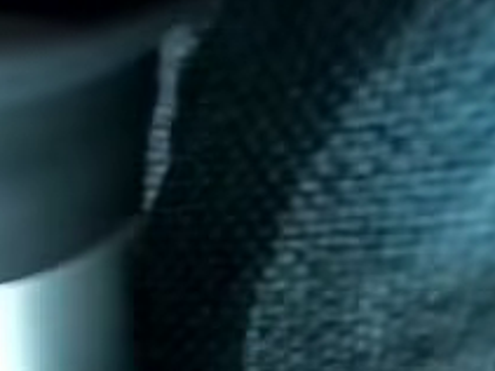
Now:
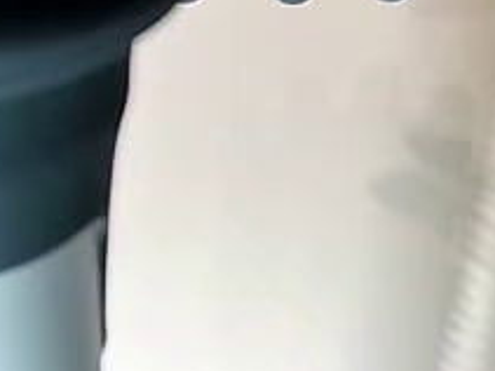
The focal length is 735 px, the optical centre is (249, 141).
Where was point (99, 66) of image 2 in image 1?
on the gripper
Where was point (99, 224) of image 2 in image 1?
on the gripper
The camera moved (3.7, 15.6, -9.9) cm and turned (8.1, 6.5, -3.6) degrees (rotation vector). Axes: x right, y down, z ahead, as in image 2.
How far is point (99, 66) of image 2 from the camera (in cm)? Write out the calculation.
Same point in image 1: it moves with the camera, so can't triangulate
Estimated depth ≈ 6.5 cm
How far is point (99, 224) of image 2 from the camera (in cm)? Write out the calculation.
Same point in image 1: it moves with the camera, so can't triangulate
Estimated depth ≈ 7.6 cm
